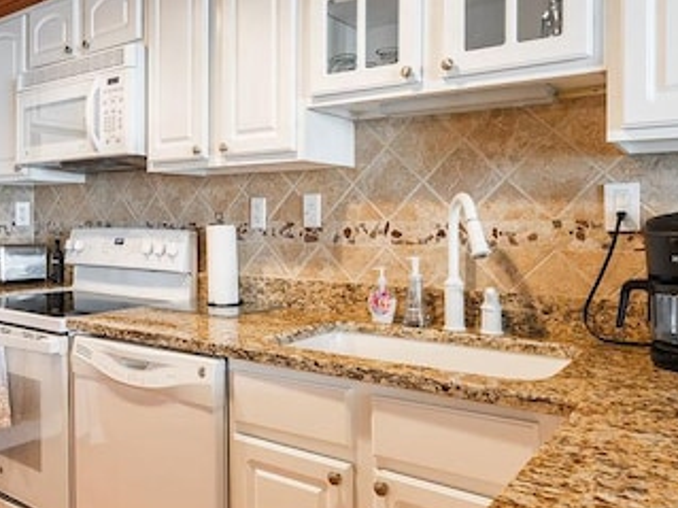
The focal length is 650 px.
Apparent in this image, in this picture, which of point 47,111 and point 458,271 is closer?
point 458,271

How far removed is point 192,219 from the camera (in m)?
2.57

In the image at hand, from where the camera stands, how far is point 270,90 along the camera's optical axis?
6.41 ft

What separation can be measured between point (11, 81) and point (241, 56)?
1384 millimetres

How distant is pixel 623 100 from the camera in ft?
4.86

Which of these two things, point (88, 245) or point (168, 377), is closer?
point (168, 377)

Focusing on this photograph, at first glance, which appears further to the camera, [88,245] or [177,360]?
[88,245]

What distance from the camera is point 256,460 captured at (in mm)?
1654

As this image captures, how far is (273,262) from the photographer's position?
2362 mm

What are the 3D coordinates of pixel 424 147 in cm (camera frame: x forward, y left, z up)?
(206, -25, 33)

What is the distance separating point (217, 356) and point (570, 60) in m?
1.09

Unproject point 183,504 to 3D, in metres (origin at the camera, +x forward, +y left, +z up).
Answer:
(1.74, 0.42, -0.67)

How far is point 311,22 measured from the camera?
1.86 m

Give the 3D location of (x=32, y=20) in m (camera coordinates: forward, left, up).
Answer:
(2.61, 1.33, 1.02)

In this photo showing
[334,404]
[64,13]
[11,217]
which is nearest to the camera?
[334,404]

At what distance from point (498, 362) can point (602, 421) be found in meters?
0.68

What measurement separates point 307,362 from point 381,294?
54cm

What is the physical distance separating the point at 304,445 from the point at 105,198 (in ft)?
5.77

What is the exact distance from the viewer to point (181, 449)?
1.73m

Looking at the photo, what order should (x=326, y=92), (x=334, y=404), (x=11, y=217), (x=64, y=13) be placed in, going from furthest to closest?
1. (x=11, y=217)
2. (x=64, y=13)
3. (x=326, y=92)
4. (x=334, y=404)

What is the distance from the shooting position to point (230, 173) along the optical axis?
7.97ft

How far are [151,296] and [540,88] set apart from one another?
159cm

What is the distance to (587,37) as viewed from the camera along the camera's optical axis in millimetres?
1512
